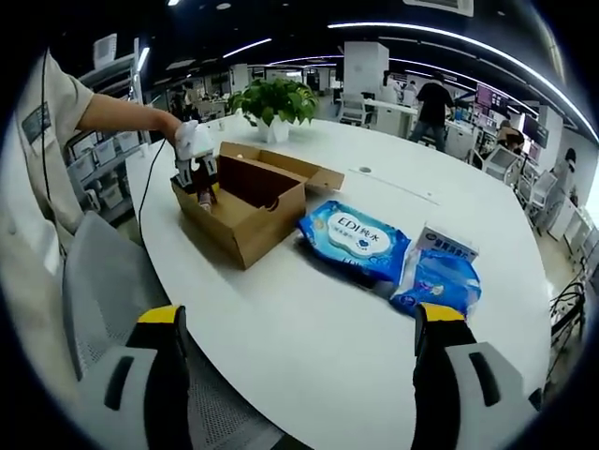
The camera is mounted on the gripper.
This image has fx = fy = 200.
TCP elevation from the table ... 127 mm
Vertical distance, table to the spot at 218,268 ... 0 mm
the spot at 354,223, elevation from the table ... 39 mm
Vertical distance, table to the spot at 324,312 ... 0 mm
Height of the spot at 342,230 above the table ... 40 mm
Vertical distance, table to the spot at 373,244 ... 37 mm
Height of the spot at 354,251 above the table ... 37 mm
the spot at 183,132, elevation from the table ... 199 mm
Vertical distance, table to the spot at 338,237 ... 38 mm
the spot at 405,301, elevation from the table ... 20 mm
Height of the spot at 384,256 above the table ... 36 mm
